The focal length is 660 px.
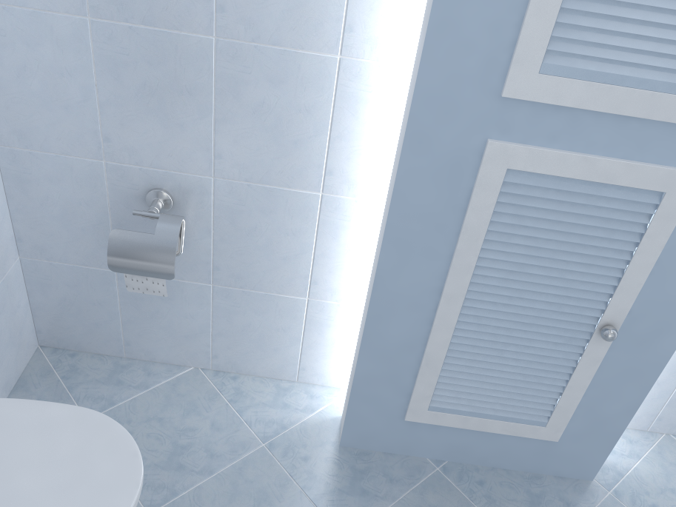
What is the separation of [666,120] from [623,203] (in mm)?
181

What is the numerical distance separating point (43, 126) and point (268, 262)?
0.60 m

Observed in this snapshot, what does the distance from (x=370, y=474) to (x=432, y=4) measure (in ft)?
3.92

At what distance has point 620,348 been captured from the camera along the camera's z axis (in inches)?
58.4

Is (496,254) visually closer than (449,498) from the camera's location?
Yes

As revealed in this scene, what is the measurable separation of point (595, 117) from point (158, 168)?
94 centimetres

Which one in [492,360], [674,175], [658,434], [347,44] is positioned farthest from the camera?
[658,434]

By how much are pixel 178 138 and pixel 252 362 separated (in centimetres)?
72

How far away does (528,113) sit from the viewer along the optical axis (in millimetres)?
1152

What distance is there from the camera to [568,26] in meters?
1.05

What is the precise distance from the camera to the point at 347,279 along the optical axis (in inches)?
66.1

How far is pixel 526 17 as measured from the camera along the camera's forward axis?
104cm

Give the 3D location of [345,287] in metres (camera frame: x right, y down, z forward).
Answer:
(0.02, 0.09, 1.70)

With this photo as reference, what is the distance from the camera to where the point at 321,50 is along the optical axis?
1.31 m

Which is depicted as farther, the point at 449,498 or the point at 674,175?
the point at 449,498

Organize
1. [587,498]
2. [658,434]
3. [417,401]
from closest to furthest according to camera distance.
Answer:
1. [417,401]
2. [587,498]
3. [658,434]

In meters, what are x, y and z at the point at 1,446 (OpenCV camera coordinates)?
(-0.63, 0.36, 1.24)

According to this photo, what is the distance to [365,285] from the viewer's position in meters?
1.69

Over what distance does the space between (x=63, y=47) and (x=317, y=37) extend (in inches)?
20.8

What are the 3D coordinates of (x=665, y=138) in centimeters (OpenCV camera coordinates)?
(58, -21, 116)

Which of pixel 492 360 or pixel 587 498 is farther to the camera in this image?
pixel 587 498

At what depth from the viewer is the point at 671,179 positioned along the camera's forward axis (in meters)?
1.20

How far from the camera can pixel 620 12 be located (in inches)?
40.5
